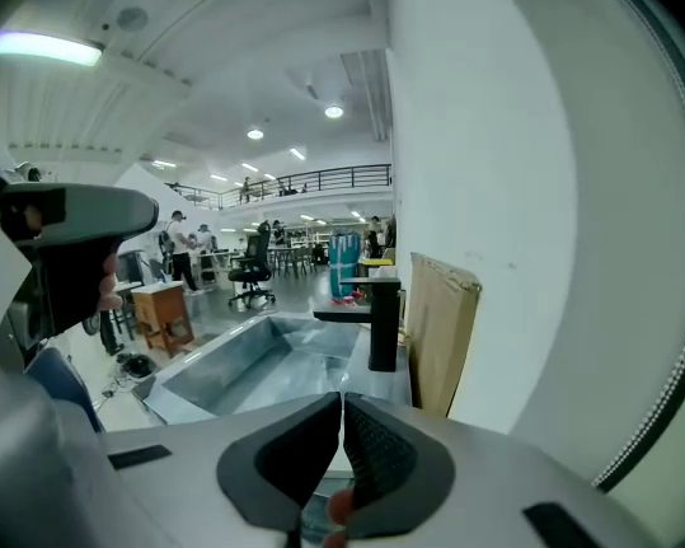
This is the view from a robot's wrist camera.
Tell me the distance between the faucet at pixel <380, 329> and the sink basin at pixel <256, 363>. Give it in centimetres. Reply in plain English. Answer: Going straight from the faucet at pixel <380, 329> to the sink basin at pixel <256, 363> covers 45.1 centimetres.
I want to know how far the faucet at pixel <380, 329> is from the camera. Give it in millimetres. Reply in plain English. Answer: The camera is separated from the faucet at pixel <380, 329> by 322 millimetres.
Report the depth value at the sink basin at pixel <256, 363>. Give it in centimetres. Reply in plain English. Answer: The distance from the camera to the sink basin at pixel <256, 363> is 54.4 centimetres.
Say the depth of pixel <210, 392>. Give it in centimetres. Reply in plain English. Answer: The estimated depth of pixel <210, 392> from the camera is 37.1 centimetres.
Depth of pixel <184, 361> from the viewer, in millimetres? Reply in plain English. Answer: Relative to the camera, pixel <184, 361> sits at a depth of 346 millimetres.
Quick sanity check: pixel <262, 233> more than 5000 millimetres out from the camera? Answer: No.
